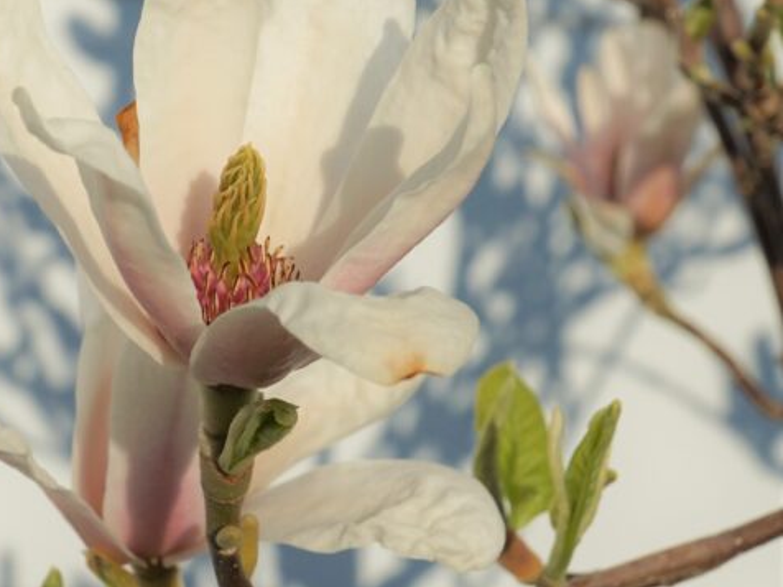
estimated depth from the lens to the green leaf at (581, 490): 0.43 meters
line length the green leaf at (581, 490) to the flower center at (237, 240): 0.10 meters
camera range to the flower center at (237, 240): 0.37 meters
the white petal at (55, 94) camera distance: 0.37 meters
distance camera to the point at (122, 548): 0.42 meters
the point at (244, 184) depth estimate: 0.37 meters
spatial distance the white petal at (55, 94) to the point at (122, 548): 0.09 meters
